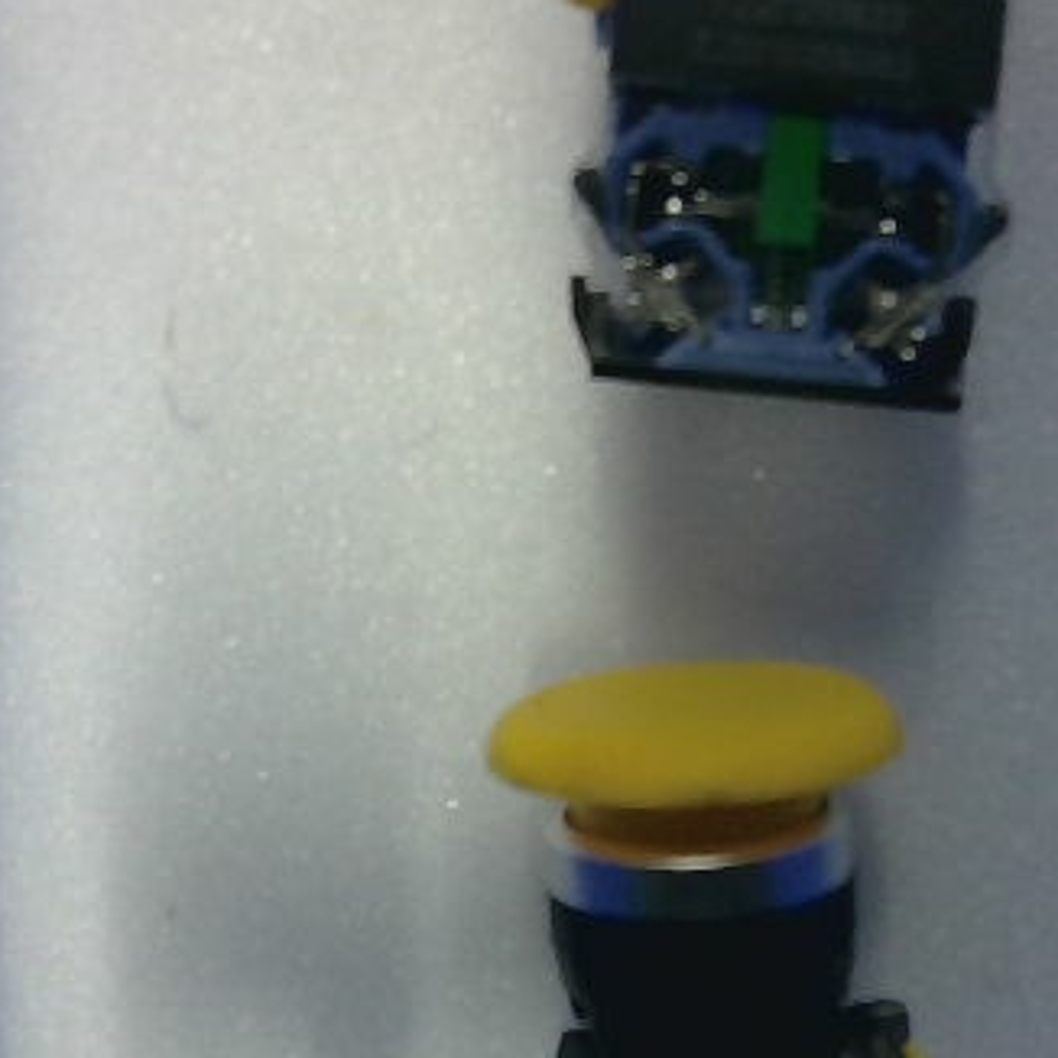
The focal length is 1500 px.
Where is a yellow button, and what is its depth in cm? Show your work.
Location: (663, 738)
Edge pixels: (494, 736), (900, 736)
Span in pixels = 900 − 494 = 406 px
True span ≈ 4.3 cm
Distance from the camera = focal length × true span / span in pixels = 1500 × 4.3 / 406 = 15.9 cm
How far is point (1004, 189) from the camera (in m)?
0.155
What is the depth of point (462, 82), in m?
0.154
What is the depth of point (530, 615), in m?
0.161
